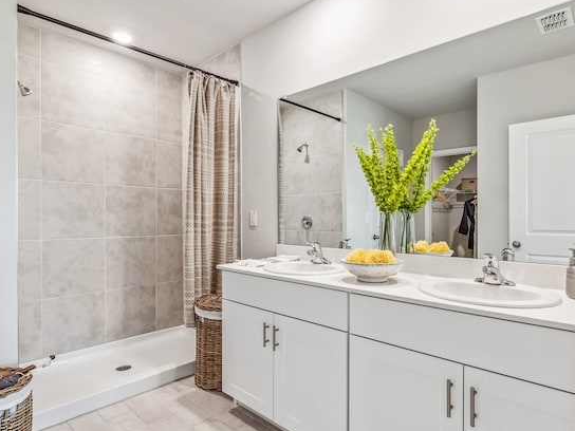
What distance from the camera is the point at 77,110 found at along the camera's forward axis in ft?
8.79

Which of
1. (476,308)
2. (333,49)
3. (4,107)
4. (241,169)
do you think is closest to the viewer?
(476,308)

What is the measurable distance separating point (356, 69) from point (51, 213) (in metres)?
2.31

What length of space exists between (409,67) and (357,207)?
30.4 inches

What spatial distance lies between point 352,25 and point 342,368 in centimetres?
181

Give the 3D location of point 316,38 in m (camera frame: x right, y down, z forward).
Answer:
(0.18, -1.11, 2.26)

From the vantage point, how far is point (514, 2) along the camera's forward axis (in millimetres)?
1514

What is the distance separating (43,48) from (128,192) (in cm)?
117

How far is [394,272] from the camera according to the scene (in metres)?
1.54

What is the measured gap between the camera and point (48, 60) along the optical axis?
8.31 ft

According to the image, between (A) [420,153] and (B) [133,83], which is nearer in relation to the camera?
(A) [420,153]

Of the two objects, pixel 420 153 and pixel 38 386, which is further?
pixel 38 386

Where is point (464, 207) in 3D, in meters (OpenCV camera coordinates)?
(0.81, -0.04, 1.67)

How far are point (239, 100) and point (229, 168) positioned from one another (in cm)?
54

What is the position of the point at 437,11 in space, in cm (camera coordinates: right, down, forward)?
(71, -98, 173)

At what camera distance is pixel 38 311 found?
2.52 m

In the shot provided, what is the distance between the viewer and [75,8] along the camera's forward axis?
2295 millimetres

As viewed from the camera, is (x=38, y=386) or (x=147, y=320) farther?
(x=147, y=320)

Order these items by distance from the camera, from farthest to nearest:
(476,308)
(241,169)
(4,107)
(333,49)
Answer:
(241,169)
(333,49)
(4,107)
(476,308)

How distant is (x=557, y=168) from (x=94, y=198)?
2888 millimetres

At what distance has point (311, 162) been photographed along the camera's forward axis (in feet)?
7.62

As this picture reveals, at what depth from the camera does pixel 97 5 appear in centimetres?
227

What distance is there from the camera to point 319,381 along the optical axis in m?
1.56
